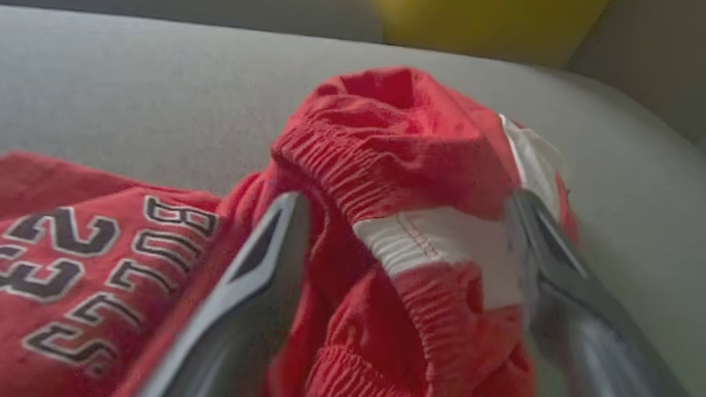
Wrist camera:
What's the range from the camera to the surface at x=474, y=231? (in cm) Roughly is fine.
16 centimeters
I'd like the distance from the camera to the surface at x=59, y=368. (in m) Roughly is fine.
0.13 meters
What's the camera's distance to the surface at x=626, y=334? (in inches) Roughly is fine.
3 inches
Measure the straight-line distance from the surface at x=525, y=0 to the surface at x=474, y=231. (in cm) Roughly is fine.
56 centimeters
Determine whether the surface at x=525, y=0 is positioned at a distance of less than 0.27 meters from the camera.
no
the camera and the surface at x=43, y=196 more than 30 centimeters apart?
no
